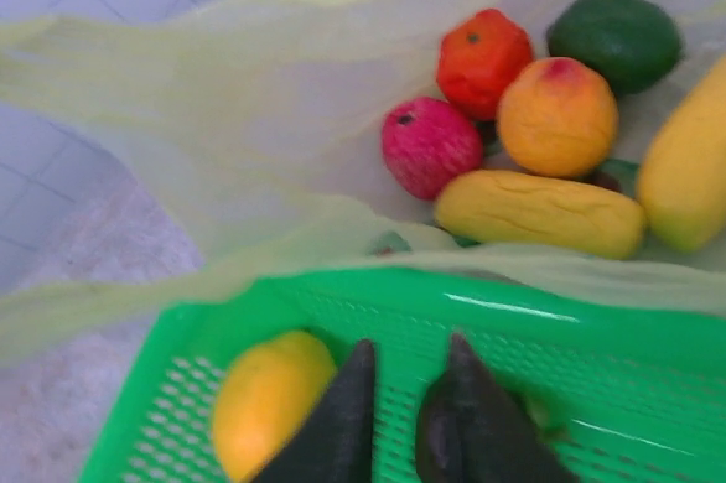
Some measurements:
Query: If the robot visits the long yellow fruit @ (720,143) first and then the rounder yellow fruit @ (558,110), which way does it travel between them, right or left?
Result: Left
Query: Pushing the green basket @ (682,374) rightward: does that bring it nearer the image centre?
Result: No
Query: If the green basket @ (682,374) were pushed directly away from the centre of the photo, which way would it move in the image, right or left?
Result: Right
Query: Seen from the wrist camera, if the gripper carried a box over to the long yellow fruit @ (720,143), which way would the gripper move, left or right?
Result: Right
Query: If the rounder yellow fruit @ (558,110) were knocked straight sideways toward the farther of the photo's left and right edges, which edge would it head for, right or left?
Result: Left
